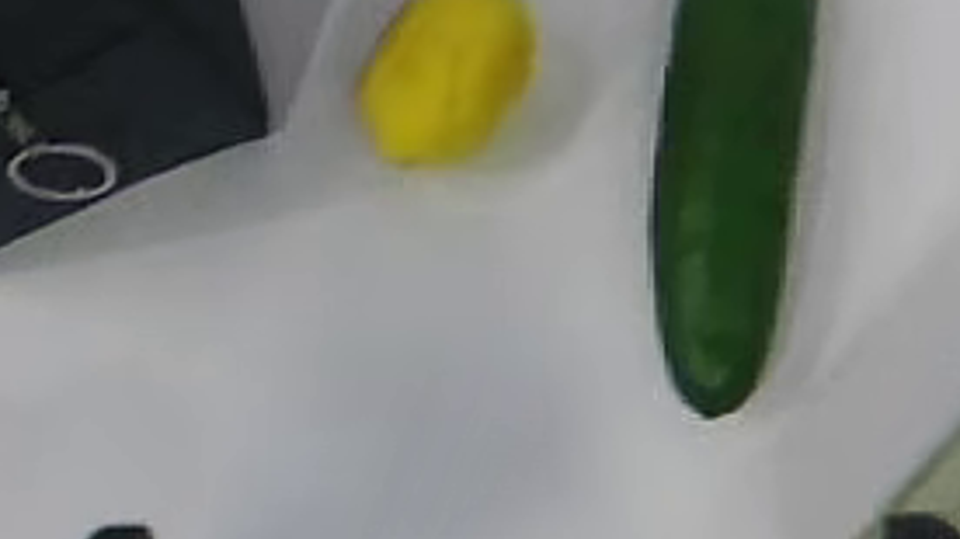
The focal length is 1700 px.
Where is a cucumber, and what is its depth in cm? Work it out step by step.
Location: (735, 99)
Endpoints: (658, 143), (799, 160)
Size in pixels = √((799 - 658)² + (160 - 143)²) = 142 px
True size ≈ 4.2 cm
Distance = focal length · true size / size in pixels = 1700 · 4.2 / 142 = 50.3 cm
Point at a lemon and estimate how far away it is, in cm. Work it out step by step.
Location: (457, 57)
Endpoints: (389, 26), (502, 113)
Size in pixels = √((502 - 389)² + (113 - 26)²) = 143 px
True size ≈ 4.4 cm
Distance = focal length · true size / size in pixels = 1700 · 4.4 / 143 = 52.3 cm
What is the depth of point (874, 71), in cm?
54.7
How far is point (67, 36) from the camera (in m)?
0.476
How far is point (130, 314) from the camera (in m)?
0.551
